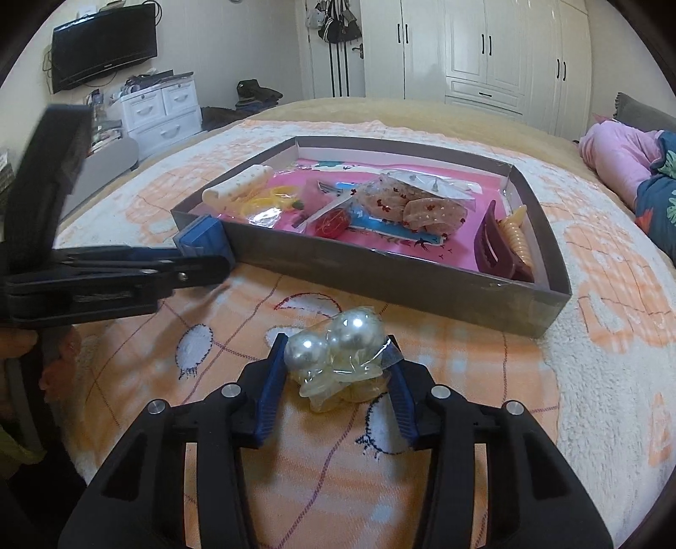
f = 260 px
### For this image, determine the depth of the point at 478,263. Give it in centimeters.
I'd say 16.9 centimeters.

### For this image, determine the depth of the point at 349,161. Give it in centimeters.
I'd say 32.5 centimeters.

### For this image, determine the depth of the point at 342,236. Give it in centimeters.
I'd say 20.1 centimeters.

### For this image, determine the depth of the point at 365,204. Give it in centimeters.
I'd say 17.6 centimeters.

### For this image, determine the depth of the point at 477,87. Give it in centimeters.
I'd say 164.5 centimeters.

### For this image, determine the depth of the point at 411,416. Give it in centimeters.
I'd say 6.7 centimeters.

